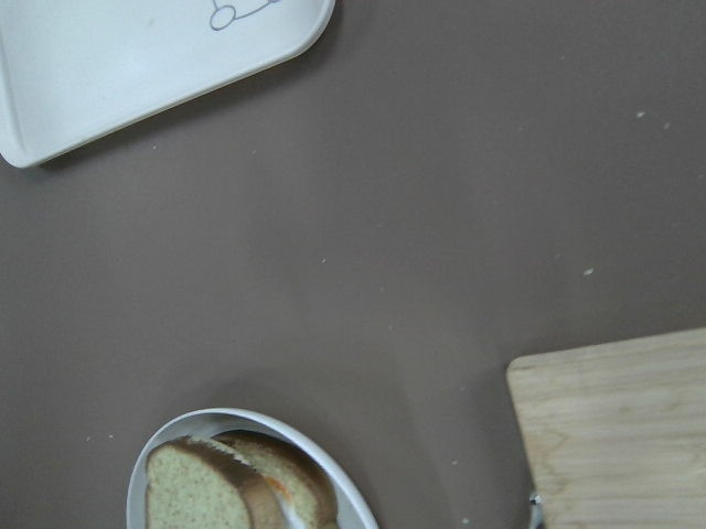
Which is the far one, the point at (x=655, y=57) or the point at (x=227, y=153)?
point at (x=227, y=153)

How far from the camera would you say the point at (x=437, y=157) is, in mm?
256

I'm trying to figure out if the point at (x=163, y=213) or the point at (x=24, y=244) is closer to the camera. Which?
point at (x=163, y=213)

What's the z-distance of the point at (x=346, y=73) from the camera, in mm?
272

